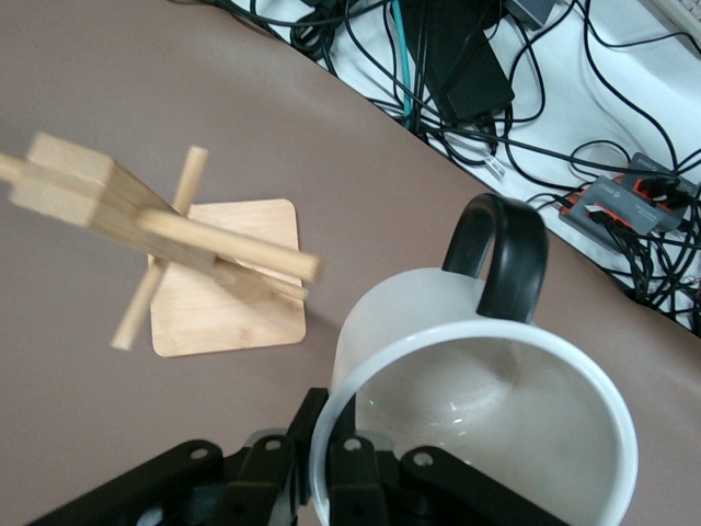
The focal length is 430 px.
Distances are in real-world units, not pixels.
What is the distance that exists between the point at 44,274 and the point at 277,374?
0.267 meters

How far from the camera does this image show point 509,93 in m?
0.509

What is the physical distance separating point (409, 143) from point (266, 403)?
0.340m

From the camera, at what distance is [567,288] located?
517 millimetres

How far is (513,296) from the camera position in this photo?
0.357ft

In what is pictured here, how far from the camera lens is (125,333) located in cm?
23.5

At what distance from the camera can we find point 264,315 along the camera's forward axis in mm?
461

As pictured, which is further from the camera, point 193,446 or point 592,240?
point 592,240

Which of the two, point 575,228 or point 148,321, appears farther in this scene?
point 575,228

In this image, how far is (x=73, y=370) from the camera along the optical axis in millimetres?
437

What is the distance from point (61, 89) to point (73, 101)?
0.019 meters

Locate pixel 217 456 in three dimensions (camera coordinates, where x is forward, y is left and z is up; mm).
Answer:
(111, 36, -50)

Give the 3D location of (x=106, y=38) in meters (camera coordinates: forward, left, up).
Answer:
(0.476, 0.280, 0.259)

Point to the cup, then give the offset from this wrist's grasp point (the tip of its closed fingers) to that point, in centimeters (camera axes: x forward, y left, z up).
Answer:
[493,439], offset (1.0, -6.8, -0.9)

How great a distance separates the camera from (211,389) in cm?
45.3

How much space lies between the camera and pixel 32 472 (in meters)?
0.422

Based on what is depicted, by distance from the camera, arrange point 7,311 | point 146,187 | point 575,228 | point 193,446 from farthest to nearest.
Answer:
point 575,228 → point 7,311 → point 146,187 → point 193,446

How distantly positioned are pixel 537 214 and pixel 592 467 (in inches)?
3.31

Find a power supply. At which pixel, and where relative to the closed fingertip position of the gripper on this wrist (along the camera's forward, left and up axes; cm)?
(460, 66), offset (33.4, -13.6, 30.0)
